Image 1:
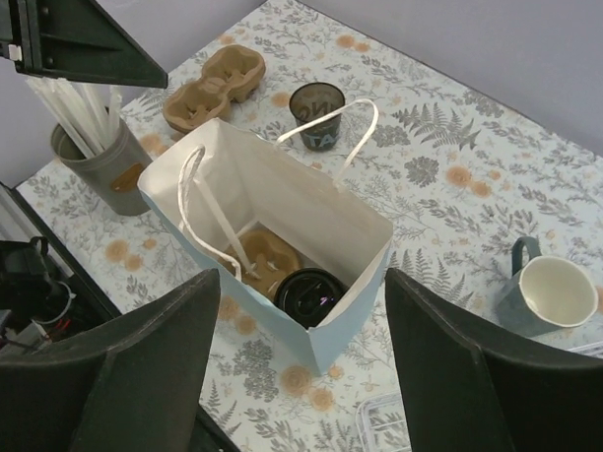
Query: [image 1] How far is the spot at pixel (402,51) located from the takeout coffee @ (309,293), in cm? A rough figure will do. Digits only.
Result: 59
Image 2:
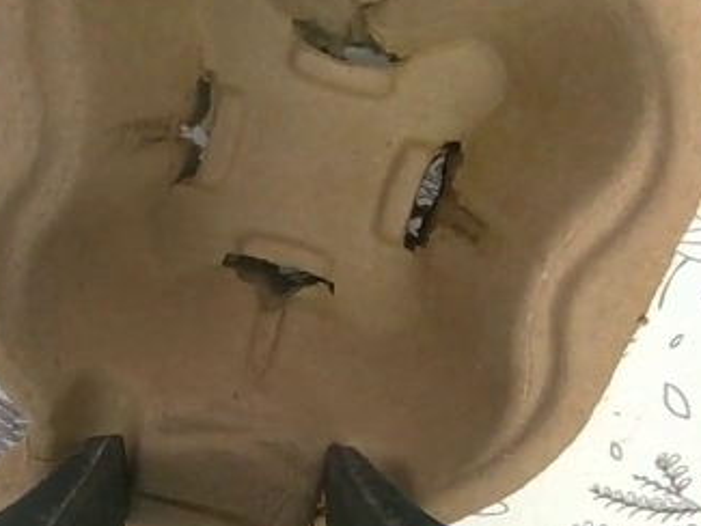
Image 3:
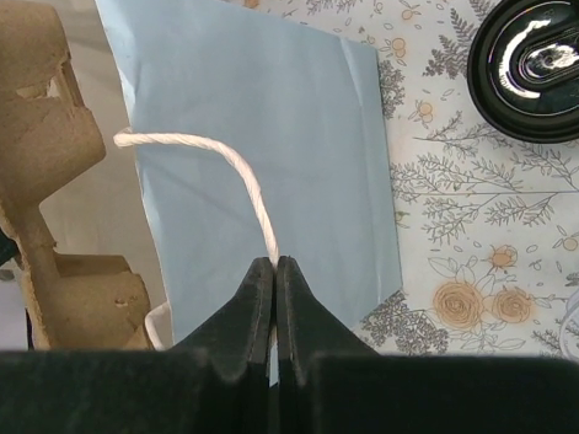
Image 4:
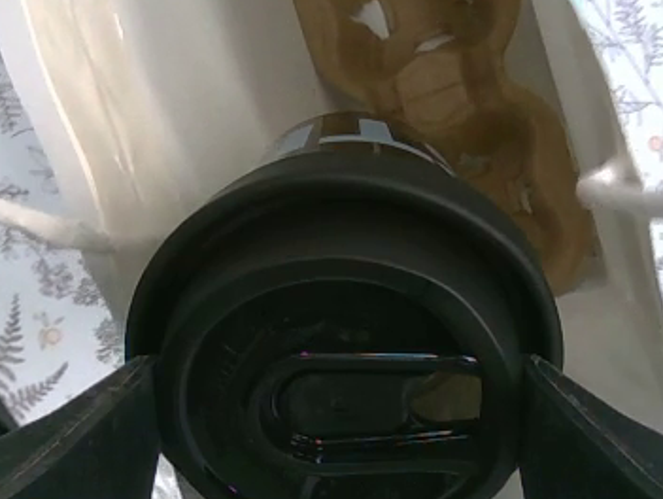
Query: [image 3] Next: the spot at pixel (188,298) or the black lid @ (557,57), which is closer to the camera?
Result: spot at pixel (188,298)
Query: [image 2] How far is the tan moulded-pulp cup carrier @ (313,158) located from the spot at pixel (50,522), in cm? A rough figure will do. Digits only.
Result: 9
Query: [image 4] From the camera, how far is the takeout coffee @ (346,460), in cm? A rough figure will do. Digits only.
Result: 14
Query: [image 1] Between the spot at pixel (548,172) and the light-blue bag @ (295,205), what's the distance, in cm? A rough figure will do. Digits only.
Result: 46
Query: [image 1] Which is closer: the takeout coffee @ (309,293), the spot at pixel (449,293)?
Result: takeout coffee @ (309,293)
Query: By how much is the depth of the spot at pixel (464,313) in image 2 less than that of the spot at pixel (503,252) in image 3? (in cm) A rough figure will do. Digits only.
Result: 24
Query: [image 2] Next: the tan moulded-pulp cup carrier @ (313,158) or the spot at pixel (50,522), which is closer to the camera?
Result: spot at pixel (50,522)
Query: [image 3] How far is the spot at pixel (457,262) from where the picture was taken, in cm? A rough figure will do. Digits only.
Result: 40
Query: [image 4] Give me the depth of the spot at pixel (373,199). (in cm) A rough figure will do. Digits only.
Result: 13
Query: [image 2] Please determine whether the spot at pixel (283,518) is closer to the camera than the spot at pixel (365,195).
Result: yes
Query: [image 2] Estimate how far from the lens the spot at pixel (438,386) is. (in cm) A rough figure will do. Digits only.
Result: 15
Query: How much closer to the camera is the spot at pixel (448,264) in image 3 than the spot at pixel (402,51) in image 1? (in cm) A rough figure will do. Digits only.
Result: 38
